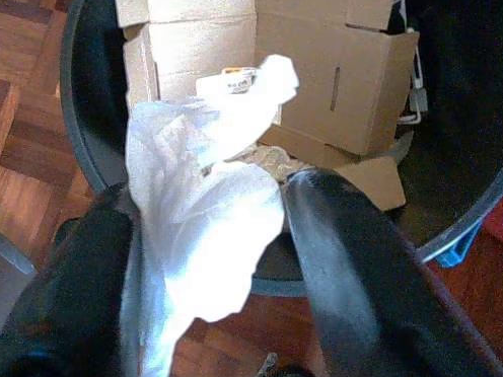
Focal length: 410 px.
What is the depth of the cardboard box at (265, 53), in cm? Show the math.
Real size ≈ 23.6 cm
Edges: (126, 29), (408, 78)
Size in the image = √((408 - 126)² + (78 - 29)²) = 286 px
Depth = focal length · real size / size in the image = 410 · 23.6 / 286 = 33.8 cm
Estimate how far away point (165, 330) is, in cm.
8.4
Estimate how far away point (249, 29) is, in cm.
37.7
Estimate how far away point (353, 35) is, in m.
0.327
